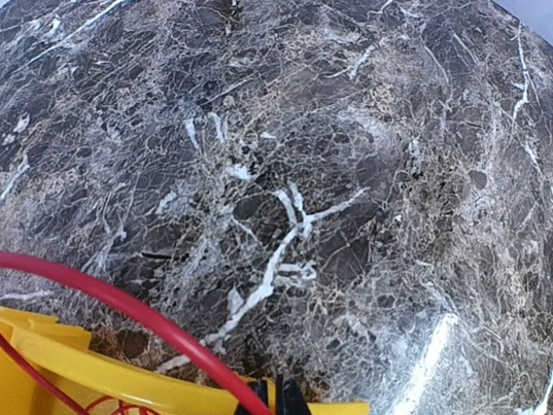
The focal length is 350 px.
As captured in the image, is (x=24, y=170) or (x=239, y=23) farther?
(x=239, y=23)

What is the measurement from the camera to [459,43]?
0.930 ft

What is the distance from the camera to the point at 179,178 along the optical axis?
0.20 meters

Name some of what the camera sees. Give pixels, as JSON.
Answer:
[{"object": "red cable", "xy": [98, 294]}]

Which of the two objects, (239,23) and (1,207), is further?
(239,23)

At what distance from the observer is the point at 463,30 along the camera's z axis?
294 mm

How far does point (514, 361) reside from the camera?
183 millimetres

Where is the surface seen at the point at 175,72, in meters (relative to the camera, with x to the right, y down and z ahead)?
(-0.070, -0.095, 0.230)

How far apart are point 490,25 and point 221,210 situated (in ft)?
1.17

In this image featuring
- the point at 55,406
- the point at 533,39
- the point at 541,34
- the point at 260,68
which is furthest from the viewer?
the point at 541,34

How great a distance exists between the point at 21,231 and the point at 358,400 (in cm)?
22.0

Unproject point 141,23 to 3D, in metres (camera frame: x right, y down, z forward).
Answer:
(-0.108, -0.150, 0.245)

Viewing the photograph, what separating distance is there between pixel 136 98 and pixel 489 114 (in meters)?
0.28

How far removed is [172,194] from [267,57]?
124 mm

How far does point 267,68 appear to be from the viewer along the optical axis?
239 millimetres

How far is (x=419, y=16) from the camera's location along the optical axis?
0.29m

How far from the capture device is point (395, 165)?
0.729ft

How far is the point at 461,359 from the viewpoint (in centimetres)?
18.1
